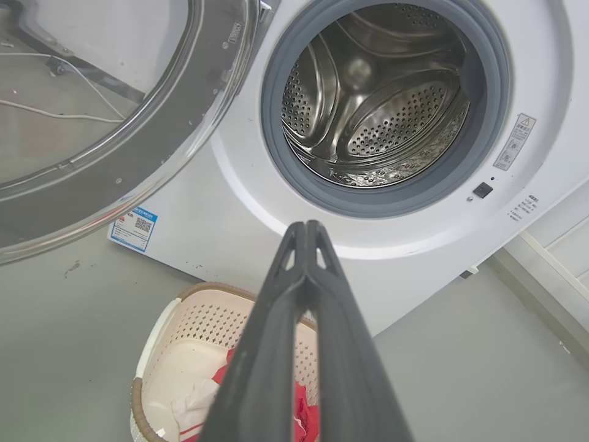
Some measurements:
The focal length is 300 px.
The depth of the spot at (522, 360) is 110 cm.
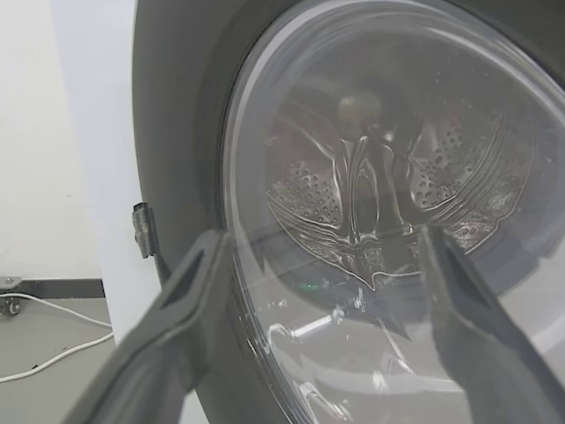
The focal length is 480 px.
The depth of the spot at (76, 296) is 120 cm.
